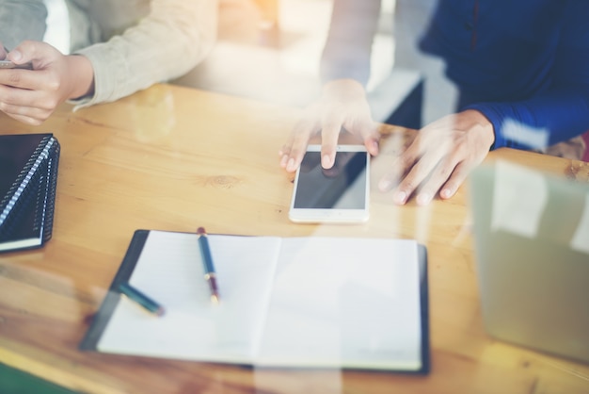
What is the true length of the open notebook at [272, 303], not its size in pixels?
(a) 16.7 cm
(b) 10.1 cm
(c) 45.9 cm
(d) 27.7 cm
d

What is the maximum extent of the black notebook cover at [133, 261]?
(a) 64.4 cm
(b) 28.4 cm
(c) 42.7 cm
b

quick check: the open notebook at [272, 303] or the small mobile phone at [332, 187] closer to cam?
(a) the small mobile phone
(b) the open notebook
b

